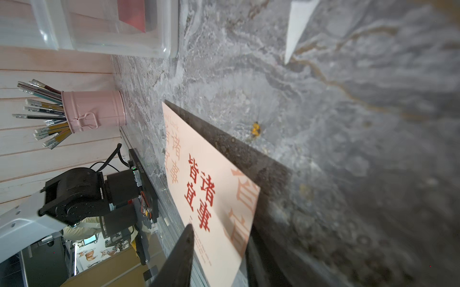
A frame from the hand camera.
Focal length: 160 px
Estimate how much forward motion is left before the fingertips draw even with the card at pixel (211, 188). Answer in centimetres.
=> approximately 2.0 cm
